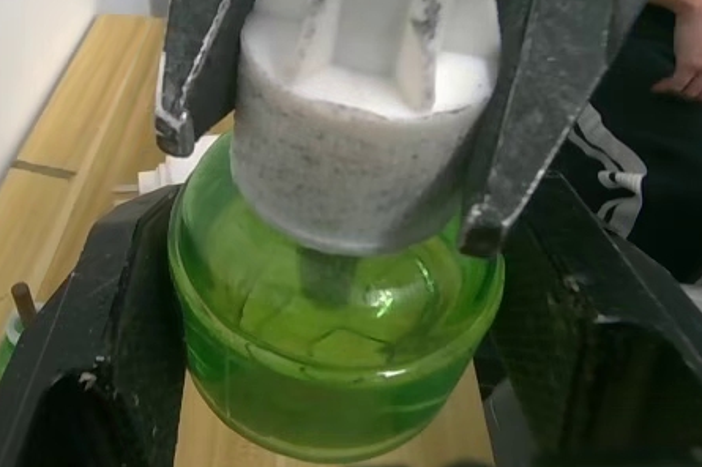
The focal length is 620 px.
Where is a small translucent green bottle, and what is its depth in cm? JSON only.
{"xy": [327, 357], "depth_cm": 6.8}
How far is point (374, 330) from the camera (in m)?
0.068
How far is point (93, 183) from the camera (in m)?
0.391
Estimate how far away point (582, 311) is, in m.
0.062
